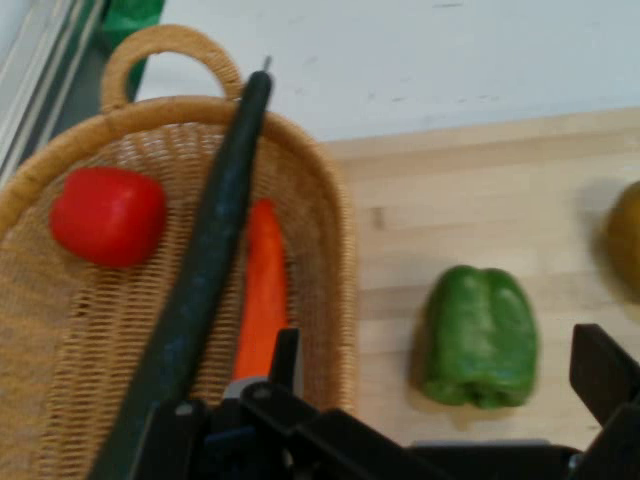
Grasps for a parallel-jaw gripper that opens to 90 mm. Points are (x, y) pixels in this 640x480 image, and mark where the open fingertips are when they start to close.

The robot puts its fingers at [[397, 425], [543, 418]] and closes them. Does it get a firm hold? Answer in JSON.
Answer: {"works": false, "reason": "slips"}

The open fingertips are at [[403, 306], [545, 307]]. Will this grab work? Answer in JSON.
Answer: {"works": true}

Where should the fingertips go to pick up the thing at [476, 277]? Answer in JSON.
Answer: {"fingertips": [[407, 334], [550, 341]]}

